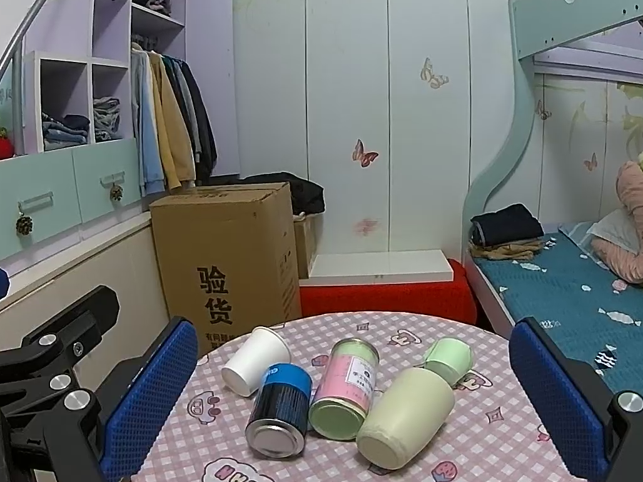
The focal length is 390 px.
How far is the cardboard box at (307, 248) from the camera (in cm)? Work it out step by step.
Actual size ~ 27.4 cm
Edge pixels: (307, 214), (307, 277)
Size in pixels = 277 - 214 = 63 px
Depth = focal length * actual size / size in pixels = 390 * 27.4 / 63 = 169.6 cm
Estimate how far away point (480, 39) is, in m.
1.681
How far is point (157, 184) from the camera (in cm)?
131.3
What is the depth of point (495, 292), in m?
1.397
